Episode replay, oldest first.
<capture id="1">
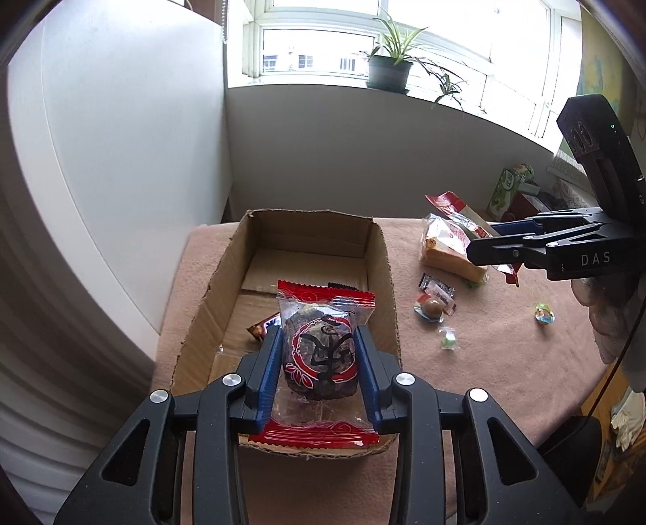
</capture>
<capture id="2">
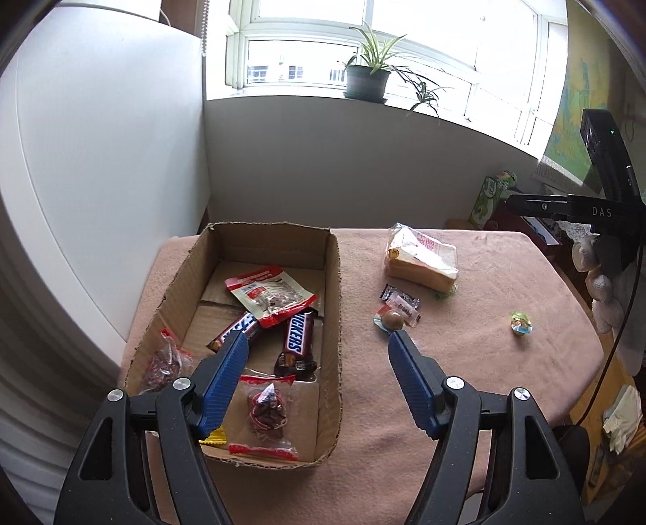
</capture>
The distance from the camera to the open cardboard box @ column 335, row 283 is 9.9 in.
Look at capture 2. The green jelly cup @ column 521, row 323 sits 10.7 in from the camera.
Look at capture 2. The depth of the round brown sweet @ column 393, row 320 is 10.8 in.
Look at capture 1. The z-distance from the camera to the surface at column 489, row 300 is 11.8 in.
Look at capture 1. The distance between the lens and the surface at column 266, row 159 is 28.1 in.
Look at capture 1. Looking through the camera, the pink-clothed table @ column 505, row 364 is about 8.9 in away.
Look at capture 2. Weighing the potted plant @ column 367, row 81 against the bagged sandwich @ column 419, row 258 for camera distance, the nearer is the bagged sandwich.
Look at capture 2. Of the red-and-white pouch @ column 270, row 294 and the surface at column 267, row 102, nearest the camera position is the red-and-white pouch @ column 270, row 294.
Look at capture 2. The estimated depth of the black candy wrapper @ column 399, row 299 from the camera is 11.9 in.
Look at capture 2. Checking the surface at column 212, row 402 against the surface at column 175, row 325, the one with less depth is the surface at column 212, row 402.
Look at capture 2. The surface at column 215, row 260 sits 12.6 in from the camera.
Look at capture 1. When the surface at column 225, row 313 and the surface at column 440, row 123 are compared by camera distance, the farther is the surface at column 440, row 123.
